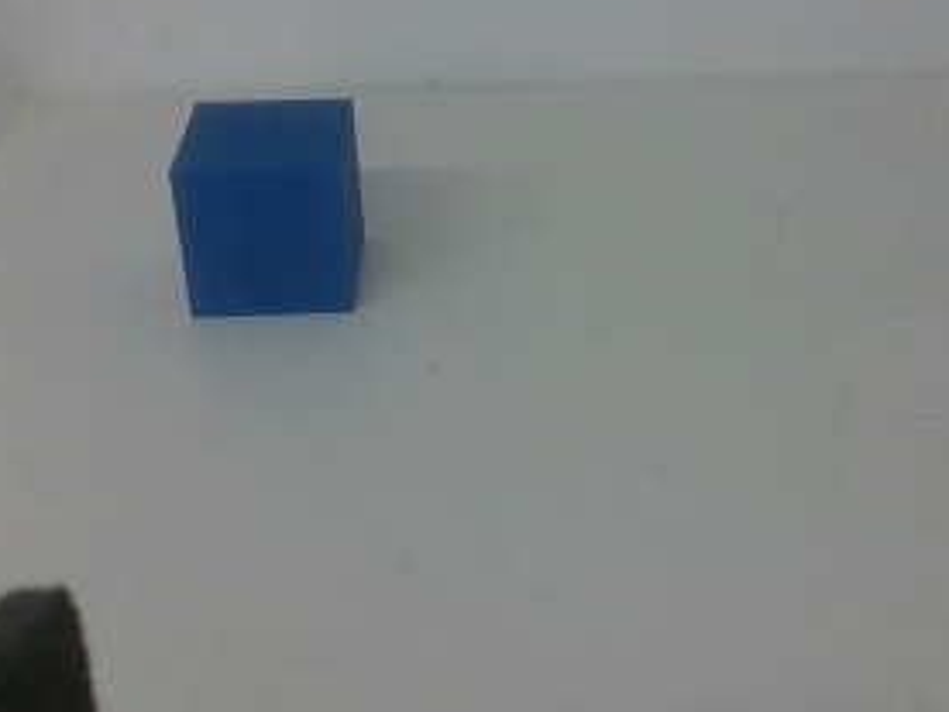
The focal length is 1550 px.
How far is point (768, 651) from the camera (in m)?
0.356
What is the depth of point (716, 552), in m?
0.387
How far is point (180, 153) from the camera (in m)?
0.482
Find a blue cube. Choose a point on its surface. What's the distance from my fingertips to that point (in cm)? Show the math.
Where the fingertips would meet: pixel (595, 667), depth ≈ 11.9 cm
Blue cube: pixel (266, 170), depth ≈ 46.6 cm
Forward = object depth - fingertip depth = 46.6 - 11.9 = 34.7 cm
Right of the fingertips ≈ -8.8 cm
Down from the fingertips ≈ -6.5 cm
Distance = √(forward² + right² + down²) = √(34.7² + (-8.8)² + (-6.5)²) = 36.4 cm
